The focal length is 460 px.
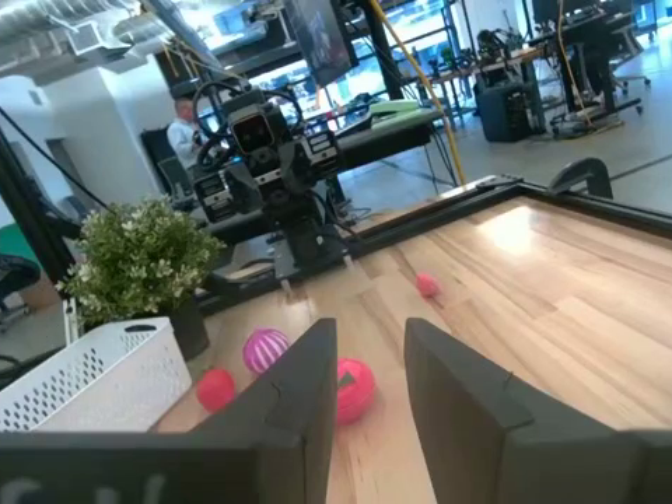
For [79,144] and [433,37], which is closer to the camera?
[433,37]

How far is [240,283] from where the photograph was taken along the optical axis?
747 mm

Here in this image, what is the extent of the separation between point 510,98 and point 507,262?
3897 mm

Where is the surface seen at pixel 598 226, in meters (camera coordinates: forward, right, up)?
(0.558, 0.323, 0.032)

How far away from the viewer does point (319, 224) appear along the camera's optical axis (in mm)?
765

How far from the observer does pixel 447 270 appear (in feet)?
1.935

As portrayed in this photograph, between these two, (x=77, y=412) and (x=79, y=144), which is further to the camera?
(x=79, y=144)

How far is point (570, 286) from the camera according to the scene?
0.460m

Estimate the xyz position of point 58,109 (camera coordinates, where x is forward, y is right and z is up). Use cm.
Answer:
(495.1, -305.4, 156.2)

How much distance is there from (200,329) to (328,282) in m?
0.198

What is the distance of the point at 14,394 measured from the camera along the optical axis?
46.6 centimetres

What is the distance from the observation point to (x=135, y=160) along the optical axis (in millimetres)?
5197

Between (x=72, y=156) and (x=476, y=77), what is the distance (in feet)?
14.318

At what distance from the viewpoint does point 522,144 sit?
3959 millimetres

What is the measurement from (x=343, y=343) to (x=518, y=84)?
401.0 cm

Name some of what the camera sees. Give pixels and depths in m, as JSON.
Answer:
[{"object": "fruits", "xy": [354, 385], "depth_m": 0.369}]

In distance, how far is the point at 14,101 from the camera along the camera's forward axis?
4.764 meters

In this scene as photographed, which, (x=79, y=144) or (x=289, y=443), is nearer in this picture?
(x=289, y=443)
